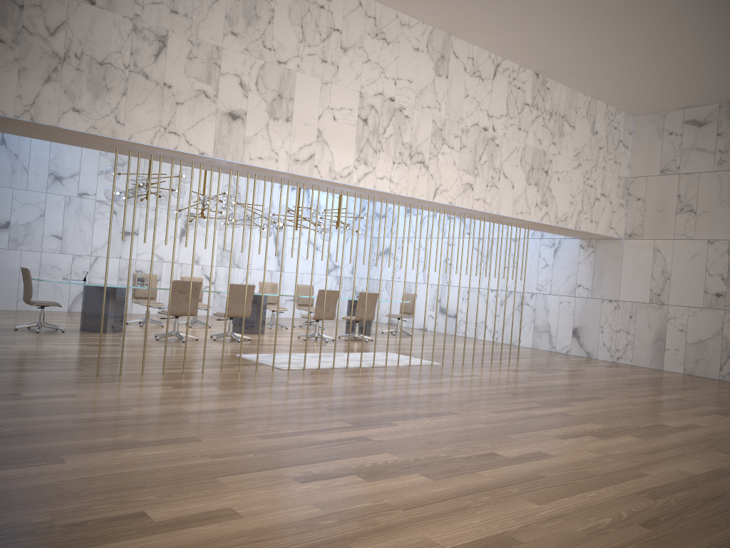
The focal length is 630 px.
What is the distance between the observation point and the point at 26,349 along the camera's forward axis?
8.18 meters

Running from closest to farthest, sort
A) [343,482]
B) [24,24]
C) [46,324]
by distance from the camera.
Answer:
1. [343,482]
2. [24,24]
3. [46,324]

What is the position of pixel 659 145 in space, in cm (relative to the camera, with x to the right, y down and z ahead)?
(576, -252, 1238)

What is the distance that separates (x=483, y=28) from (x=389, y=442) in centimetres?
653

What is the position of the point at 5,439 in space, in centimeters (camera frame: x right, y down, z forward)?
(-244, 112, 428)

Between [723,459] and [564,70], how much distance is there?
281 inches

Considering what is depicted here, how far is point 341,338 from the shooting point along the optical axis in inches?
510

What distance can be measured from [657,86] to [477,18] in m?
4.14

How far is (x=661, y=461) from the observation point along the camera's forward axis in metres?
5.17

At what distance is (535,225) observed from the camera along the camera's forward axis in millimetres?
11659

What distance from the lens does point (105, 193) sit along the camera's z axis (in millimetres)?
10722

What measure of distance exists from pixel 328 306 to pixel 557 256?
5385 mm

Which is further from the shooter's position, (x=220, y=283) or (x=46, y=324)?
(x=220, y=283)

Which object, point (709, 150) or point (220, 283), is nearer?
point (709, 150)

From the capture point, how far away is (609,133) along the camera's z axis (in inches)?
483

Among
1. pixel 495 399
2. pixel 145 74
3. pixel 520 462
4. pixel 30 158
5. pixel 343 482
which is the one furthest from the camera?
pixel 30 158

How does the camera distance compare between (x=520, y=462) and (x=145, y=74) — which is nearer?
(x=520, y=462)

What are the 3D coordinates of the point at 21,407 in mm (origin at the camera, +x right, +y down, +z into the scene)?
(-2807, 1091, 5158)

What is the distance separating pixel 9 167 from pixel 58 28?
8.07 m

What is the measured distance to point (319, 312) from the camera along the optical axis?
39.4ft

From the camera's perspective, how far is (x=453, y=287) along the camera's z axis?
53.7ft

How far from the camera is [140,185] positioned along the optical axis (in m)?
10.5

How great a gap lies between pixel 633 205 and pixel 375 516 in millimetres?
11028
